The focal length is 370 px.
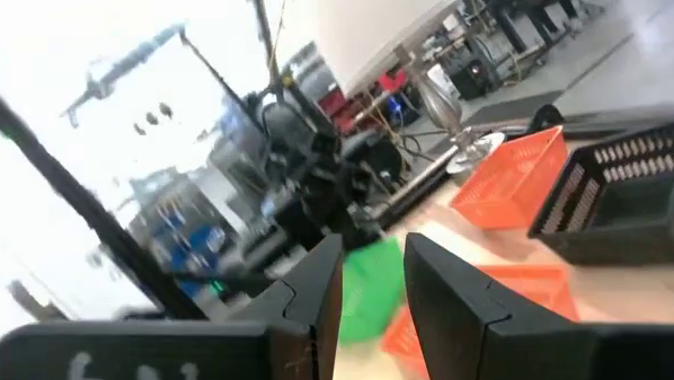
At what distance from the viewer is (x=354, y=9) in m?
0.627

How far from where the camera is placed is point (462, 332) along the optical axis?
0.216 feet

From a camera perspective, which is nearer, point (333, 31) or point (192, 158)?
point (333, 31)

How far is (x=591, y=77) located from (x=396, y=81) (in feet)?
6.366

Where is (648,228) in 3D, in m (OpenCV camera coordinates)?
(0.238, 0.029, 0.275)

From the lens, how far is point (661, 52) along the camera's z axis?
8.624 feet

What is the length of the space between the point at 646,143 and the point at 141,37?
13.725 feet

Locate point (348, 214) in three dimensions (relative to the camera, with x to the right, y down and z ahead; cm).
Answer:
(2.5, 5.3, 78.1)

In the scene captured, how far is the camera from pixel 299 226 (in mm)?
1191

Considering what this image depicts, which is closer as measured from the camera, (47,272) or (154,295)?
(154,295)

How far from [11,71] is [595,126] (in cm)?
428.5

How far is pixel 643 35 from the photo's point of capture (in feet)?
10.213

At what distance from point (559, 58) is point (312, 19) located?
165.96 inches

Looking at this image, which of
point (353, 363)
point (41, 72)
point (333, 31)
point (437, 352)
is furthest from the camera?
point (41, 72)

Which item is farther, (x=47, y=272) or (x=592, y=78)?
(x=47, y=272)

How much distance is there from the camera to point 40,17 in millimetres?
3134

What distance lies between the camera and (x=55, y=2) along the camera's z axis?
3148mm

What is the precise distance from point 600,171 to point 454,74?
14.653ft

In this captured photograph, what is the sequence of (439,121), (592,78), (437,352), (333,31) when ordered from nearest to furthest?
(437,352) → (333,31) → (439,121) → (592,78)

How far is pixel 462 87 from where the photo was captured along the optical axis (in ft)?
14.842

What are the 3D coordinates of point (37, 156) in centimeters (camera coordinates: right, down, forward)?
(-53.3, -6.0, 65.1)

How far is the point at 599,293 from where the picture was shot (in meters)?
0.310

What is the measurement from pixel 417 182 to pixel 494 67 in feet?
13.770
